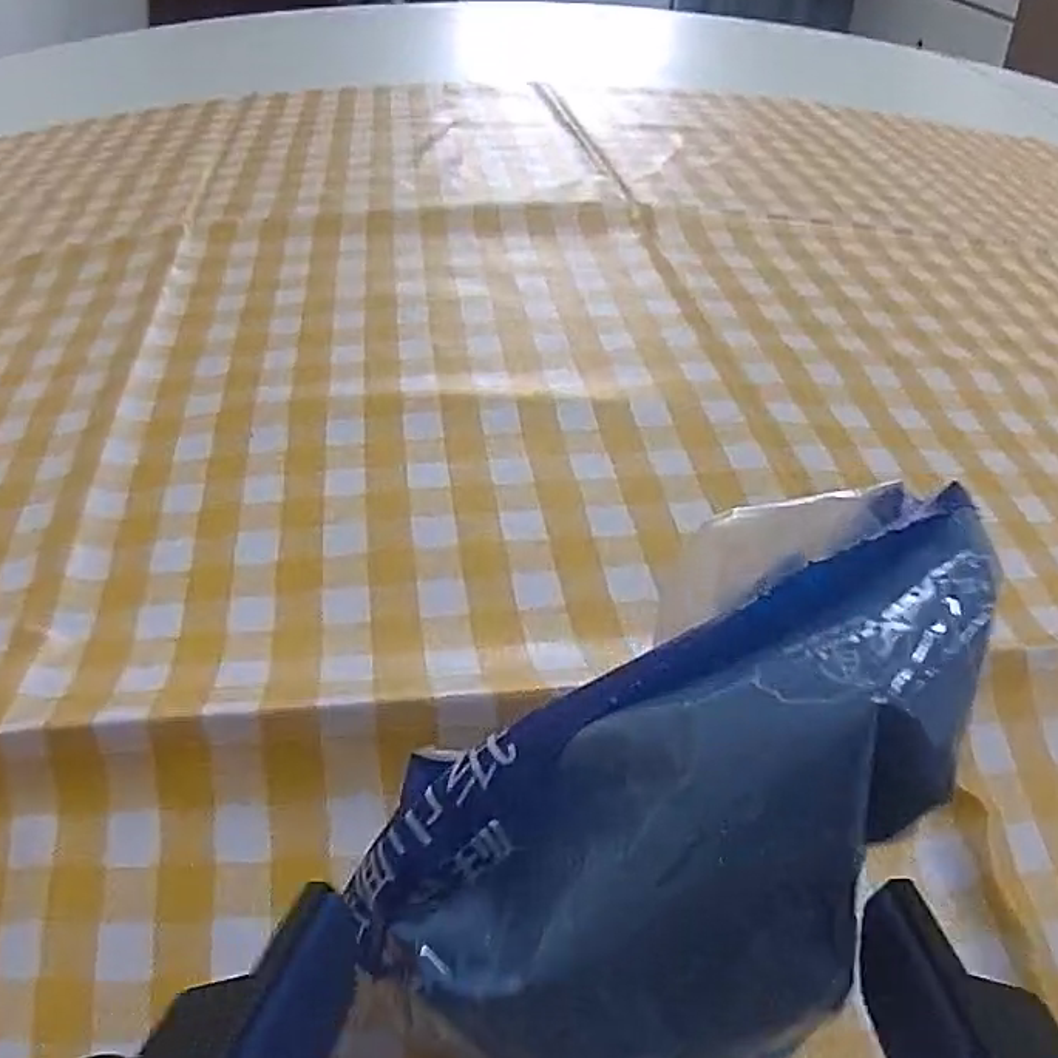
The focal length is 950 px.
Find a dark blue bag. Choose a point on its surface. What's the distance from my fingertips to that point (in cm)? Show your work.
Where the fingertips would meet: pixel (605, 921), depth: about 13.1 cm
Dark blue bag: pixel (607, 898), depth: about 9.7 cm
Ahead = object depth - fingertip depth = 9.7 - 13.1 = -3.4 cm
Right of the fingertips: about 0.0 cm
Down from the fingertips: about -1.1 cm
Straight-line distance = sqrt(ahead^2 + right^2 + down^2) = sqrt((-3.4)^2 + 0.0^2 + (-1.1)^2) = 3.6 cm
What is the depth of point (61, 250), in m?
0.322
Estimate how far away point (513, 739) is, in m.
0.113
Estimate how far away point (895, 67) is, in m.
0.749
